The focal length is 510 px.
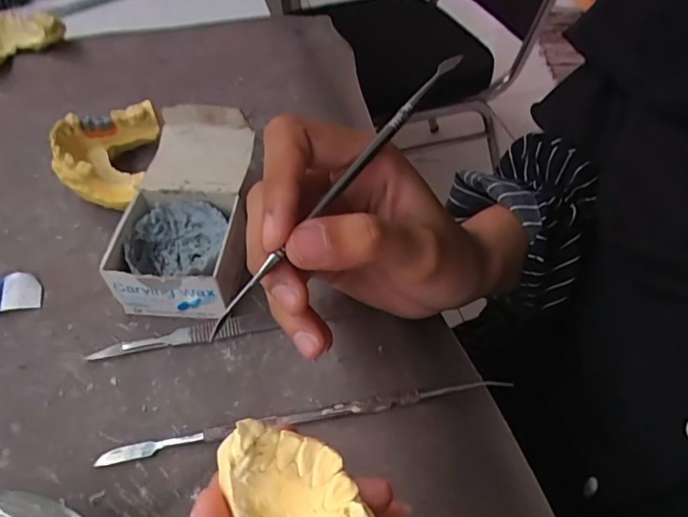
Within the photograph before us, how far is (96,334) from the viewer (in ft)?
0.801

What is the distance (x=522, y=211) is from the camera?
0.281 metres

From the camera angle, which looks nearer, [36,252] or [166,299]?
[166,299]

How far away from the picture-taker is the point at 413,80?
3.598 feet

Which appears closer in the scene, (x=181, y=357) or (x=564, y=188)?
(x=181, y=357)

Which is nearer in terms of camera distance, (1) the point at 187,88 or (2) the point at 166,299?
(2) the point at 166,299

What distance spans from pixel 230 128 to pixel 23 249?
13.3 centimetres

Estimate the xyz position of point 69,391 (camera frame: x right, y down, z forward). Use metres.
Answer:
(-0.124, 0.060, 0.225)

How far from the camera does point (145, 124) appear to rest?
0.319 meters

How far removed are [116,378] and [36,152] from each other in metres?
0.189

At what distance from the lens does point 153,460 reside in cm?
20.5

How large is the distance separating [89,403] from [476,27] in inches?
64.60

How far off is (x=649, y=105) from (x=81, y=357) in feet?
0.948

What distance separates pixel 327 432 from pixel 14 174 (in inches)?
10.35

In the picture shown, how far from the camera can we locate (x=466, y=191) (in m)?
0.339

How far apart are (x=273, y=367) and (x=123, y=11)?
43.1 centimetres

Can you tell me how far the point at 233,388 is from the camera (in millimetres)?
224

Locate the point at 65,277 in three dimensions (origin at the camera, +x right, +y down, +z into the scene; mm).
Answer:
(-151, 10, 269)

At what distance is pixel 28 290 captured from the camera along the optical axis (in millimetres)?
256

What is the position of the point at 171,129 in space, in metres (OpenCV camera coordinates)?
(-0.098, -0.073, 0.287)

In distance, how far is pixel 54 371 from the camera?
0.231 meters

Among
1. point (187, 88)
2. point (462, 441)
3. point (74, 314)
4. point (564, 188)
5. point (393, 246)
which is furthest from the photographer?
point (187, 88)

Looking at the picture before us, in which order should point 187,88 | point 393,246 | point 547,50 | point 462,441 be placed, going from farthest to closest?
point 547,50, point 187,88, point 462,441, point 393,246
